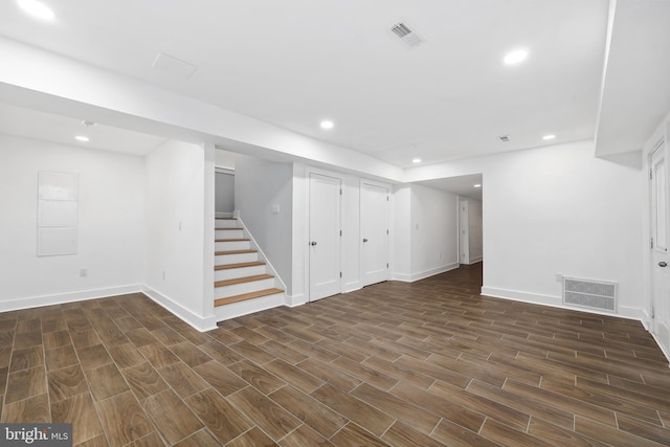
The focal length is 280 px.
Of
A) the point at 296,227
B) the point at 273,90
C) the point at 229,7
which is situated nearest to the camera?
the point at 229,7

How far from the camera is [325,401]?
195cm

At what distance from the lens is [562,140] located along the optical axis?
13.6 ft

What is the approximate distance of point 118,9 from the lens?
5.66 feet

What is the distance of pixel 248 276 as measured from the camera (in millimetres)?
4340

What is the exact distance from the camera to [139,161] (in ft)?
16.9

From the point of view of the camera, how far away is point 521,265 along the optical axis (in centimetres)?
459

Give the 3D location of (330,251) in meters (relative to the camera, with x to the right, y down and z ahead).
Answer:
(-0.08, 0.49, 4.86)

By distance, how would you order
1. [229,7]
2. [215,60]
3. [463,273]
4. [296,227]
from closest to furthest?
1. [229,7]
2. [215,60]
3. [296,227]
4. [463,273]

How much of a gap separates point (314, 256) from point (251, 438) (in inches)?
120

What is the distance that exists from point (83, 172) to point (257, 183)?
2780mm

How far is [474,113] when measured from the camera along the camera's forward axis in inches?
127

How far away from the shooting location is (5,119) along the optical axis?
11.3 ft

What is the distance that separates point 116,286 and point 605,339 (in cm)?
698

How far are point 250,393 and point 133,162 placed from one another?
491cm

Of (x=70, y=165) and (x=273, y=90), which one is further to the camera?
(x=70, y=165)

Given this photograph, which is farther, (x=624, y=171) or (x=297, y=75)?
(x=624, y=171)

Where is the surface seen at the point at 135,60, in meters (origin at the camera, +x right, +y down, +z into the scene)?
(-1.59, -1.31, 2.23)

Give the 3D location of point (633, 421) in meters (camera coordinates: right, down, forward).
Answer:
(1.88, 1.25, 1.76)

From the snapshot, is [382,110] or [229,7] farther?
[382,110]

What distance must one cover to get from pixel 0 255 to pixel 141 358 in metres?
3.31

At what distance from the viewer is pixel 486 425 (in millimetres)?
1718

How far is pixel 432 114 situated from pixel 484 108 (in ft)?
1.76
